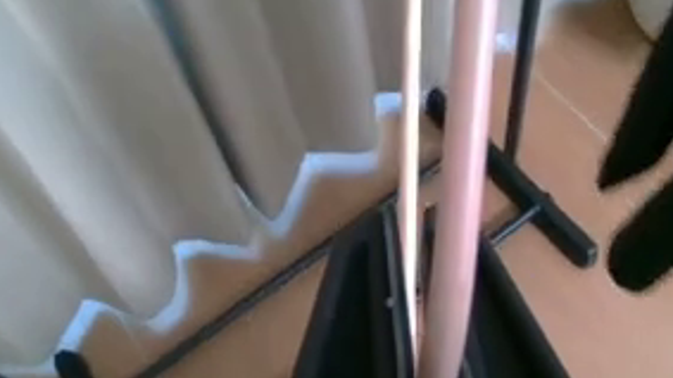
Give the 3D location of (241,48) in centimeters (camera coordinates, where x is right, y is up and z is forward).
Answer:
(-11.9, 17.5, 100.1)

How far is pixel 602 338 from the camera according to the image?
1.16m

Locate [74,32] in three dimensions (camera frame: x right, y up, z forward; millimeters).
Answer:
(-282, 168, 864)

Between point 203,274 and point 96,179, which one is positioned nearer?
point 96,179

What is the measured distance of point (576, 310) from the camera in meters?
1.19

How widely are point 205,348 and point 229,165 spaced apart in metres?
0.31

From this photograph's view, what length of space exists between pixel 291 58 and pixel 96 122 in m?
0.28

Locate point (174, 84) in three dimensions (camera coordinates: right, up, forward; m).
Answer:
(-0.188, 0.120, 0.925)

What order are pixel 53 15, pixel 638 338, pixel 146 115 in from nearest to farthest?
pixel 53 15 → pixel 146 115 → pixel 638 338

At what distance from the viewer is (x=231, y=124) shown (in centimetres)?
104.1

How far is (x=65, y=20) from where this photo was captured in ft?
2.79

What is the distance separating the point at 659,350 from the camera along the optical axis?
1138 mm

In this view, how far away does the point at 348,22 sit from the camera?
1.05 metres

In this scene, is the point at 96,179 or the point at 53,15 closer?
the point at 53,15

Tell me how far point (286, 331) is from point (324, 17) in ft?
1.61

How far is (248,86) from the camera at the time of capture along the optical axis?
1.04m

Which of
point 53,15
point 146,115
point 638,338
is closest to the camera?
point 53,15

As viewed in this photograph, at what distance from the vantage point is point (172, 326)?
1257mm

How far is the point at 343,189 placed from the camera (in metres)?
1.34

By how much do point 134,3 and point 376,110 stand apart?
0.65 metres

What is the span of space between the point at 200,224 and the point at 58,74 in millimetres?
382

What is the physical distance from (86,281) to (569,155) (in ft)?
2.65

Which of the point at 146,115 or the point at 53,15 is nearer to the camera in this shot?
the point at 53,15
